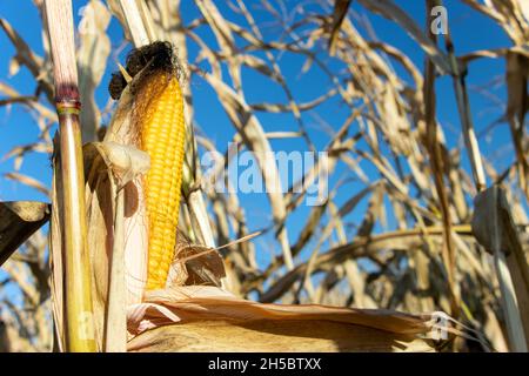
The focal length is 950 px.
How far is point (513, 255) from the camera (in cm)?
97.0
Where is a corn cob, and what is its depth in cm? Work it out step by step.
Pixel: (161, 169)
Edges: (161, 287), (163, 73)
Size in the image = √((163 − 161)² + (287 − 73)²) = 214 px
True size ≈ 17.5 cm
Depth = focal length × true size / size in the image = 950 × 17.5 / 214 = 77.7 cm
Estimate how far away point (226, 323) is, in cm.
68.6
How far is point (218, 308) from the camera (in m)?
0.692
